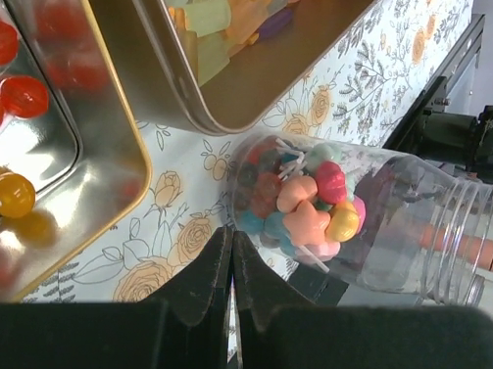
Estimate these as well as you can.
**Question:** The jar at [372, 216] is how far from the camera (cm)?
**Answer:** 19.0

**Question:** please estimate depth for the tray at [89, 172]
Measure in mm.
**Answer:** 151

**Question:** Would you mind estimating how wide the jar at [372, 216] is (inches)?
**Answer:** 2.9

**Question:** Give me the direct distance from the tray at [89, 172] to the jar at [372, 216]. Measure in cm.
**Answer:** 13.3

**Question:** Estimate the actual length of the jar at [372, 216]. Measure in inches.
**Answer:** 5.0

